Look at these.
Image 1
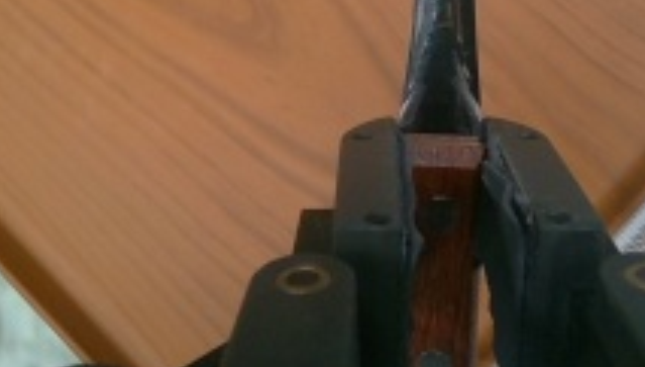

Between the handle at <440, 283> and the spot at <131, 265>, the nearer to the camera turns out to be the handle at <440, 283>.
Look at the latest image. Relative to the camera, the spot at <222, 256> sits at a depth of 227 millimetres.
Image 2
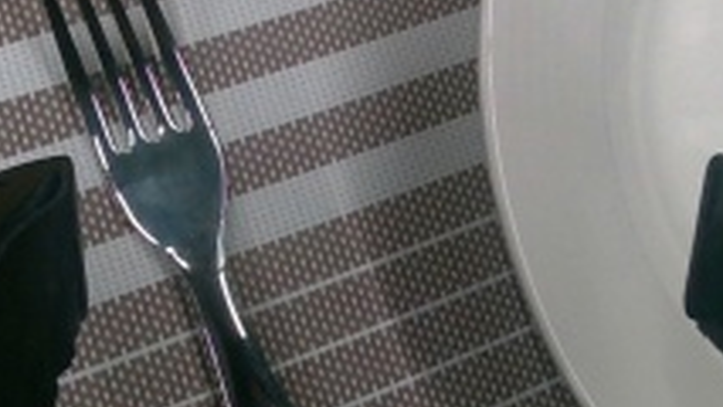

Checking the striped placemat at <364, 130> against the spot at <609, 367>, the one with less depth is the spot at <609, 367>.
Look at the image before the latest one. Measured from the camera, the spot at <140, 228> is 235 millimetres away.
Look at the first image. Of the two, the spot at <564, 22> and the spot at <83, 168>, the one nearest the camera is the spot at <564, 22>.
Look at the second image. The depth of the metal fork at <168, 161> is 149 millimetres.
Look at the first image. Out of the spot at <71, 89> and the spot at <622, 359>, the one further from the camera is the spot at <71, 89>.
